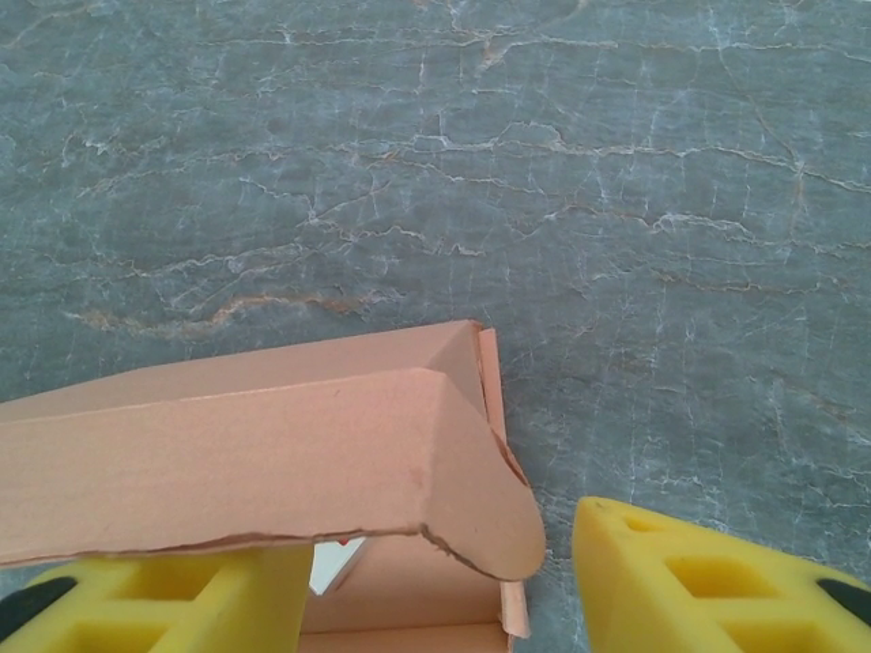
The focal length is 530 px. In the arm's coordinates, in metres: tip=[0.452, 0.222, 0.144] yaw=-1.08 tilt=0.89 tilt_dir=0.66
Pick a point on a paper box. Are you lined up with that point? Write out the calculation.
Paper box: pixel (272, 448)
Where the gripper would land if lowered straight down: (443, 522)
Offset right in the picture ≈ -0.015 m
Offset up in the picture ≈ 0.007 m
Picture right, in the arm's axes = (cos(yaw), sin(yaw)) = (cos(-1.08), sin(-1.08)) = (0.471, -0.882)
Picture up, in the arm's axes = (-sin(yaw), cos(yaw)) = (0.882, 0.471)
Move = offset right × picture right + offset up × picture up = -0.015 × (0.471, -0.882) + 0.007 × (0.882, 0.471) = (-0.001, 0.017) m
Goal = tip + move = (0.452, 0.222) + (-0.001, 0.017) = (0.451, 0.239) m
Length of the move = √((-0.001)² + 0.017²) = 0.017 m
Lined up (within 0.02 m)? 0.017 < 0.02, so yes
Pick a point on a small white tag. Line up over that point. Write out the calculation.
Small white tag: pixel (334, 561)
Where the gripper would land if lowered straight down: (443, 522)
Offset right in the picture ≈ -0.066 m
Offset up in the picture ≈ -0.007 m
Picture right, in the arm's axes = (cos(yaw), sin(yaw)) = (cos(-1.08), sin(-1.08)) = (0.471, -0.882)
Picture up, in the arm's axes = (-sin(yaw), cos(yaw)) = (0.882, 0.471)
Move = offset right × picture right + offset up × picture up = -0.066 × (0.471, -0.882) + (-0.007) × (0.882, 0.471) = (-0.037, 0.055) m
Goal = tip + move = (0.452, 0.222) + (-0.037, 0.055) = (0.415, 0.277) m
Length of the move = √((-0.037)² + 0.055²) = 0.066 m
Lined up before the move (within 0.02 m)? 0.066 ≥ 0.02, so no
